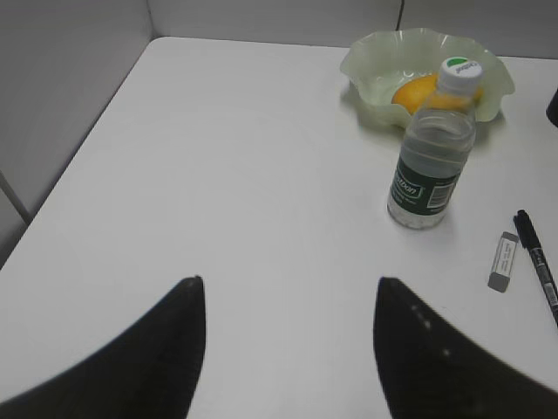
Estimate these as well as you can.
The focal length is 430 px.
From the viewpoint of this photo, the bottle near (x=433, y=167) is 14.9 in away.
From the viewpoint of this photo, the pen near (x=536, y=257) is 16.3 in away.
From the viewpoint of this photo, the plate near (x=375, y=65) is 24.2 in away.
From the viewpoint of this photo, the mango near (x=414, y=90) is 20.6 in away.
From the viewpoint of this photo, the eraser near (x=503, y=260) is 16.3 in away.
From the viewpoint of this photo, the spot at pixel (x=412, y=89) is 20.7 in away.
